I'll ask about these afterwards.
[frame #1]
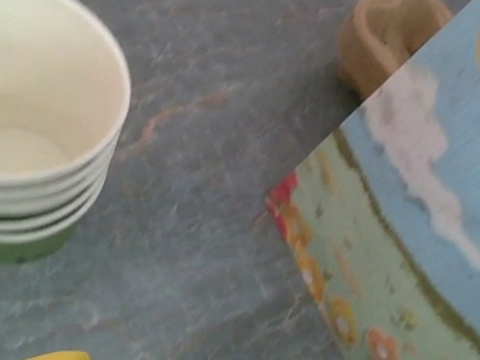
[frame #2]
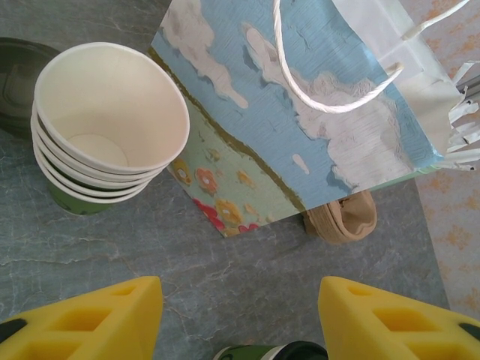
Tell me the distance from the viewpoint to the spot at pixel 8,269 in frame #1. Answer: It's roughly 33.8 centimeters from the lens.
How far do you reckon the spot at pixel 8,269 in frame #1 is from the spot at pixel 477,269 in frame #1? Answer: I get 27.2 centimeters.
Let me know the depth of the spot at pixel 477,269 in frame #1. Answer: Estimated at 24.5 centimeters.
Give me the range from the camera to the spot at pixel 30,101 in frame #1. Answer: Roughly 27.7 centimeters from the viewpoint.
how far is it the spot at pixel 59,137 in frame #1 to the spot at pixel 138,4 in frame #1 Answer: That's roughly 18.9 centimeters.
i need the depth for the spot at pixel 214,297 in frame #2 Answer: Maybe 35.5 centimeters.
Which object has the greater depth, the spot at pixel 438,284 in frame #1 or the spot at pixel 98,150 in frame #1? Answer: It's the spot at pixel 438,284 in frame #1.
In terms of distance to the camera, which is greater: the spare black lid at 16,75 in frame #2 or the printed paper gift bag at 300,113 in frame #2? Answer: My answer is the spare black lid.
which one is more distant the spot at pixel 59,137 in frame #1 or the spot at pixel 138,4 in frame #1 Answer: The spot at pixel 138,4 in frame #1 is further.
